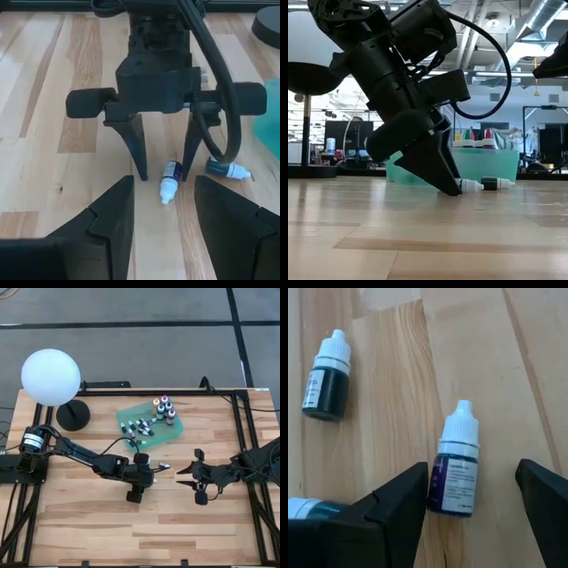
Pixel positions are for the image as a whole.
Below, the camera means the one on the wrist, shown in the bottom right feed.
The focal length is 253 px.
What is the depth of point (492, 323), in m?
0.113
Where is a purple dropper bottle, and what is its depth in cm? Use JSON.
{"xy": [455, 471], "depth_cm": 9.5}
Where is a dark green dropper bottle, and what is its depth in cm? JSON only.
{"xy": [327, 373], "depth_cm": 11.0}
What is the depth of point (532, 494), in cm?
9.1
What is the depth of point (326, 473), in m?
0.118
